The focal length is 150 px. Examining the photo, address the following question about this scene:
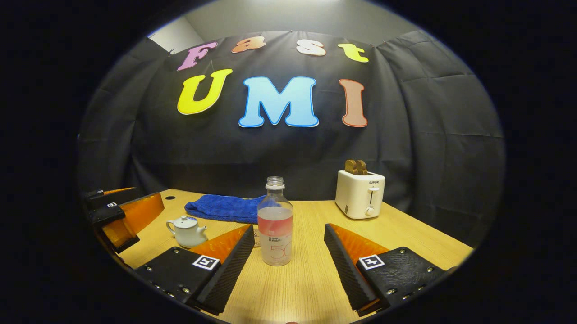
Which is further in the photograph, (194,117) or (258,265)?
(194,117)

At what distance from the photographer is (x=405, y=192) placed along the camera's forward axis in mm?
520

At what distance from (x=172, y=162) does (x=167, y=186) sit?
0.169 m

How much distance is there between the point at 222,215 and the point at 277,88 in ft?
2.060

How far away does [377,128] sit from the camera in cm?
57.4

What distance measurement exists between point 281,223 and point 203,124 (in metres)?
0.654

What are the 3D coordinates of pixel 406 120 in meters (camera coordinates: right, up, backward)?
(0.622, 0.273, -0.538)

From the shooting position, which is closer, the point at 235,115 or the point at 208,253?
the point at 208,253

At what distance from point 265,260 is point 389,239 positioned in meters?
0.297

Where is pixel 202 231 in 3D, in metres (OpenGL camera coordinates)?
(-0.185, -0.158, -0.236)

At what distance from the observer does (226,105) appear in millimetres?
580

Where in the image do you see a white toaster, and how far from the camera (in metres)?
(359, 194), 0.369 metres

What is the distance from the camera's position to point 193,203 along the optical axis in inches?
15.69

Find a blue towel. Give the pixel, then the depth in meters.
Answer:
[223, 208], 0.417 meters

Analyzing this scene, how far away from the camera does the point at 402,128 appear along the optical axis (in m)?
0.546

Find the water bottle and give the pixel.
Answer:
[275,222]

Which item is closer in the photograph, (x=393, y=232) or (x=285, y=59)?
(x=393, y=232)

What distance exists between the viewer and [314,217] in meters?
0.438

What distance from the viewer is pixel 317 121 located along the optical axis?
579 millimetres

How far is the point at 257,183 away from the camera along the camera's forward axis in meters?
0.610
